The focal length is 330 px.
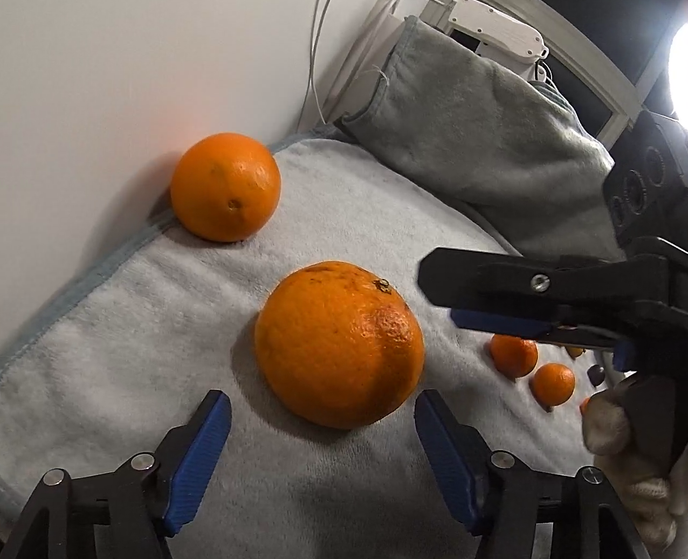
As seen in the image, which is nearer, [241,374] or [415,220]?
[241,374]

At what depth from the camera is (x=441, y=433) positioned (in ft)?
0.284

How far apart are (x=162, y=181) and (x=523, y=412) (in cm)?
28.2

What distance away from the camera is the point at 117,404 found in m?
0.093

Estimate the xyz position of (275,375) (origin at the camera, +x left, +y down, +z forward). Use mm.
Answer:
(25, 35, 116)

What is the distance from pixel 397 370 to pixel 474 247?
10.76 inches

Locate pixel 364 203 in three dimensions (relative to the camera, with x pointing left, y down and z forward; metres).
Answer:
(-0.019, -0.069, 0.294)

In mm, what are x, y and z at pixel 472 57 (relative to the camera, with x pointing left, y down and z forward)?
(-156, -269, 311)

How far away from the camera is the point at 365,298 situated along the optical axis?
0.121 m

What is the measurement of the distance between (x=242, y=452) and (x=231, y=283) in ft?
0.279

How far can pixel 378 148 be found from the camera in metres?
0.379

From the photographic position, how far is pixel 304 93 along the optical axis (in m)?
0.310

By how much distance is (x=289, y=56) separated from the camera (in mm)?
225

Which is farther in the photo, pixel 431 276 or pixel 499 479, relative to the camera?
pixel 431 276

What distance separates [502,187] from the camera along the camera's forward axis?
0.366 metres

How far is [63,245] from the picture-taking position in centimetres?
11.2

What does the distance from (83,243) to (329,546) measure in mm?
175

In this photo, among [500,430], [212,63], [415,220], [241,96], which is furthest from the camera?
[415,220]

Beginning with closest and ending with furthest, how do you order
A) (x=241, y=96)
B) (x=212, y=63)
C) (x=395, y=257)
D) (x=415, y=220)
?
(x=212, y=63) → (x=241, y=96) → (x=395, y=257) → (x=415, y=220)

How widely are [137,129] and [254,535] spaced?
0.594ft

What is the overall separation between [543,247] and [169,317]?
45.9 centimetres

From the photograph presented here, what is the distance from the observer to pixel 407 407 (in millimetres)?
156

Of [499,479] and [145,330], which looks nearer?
[499,479]
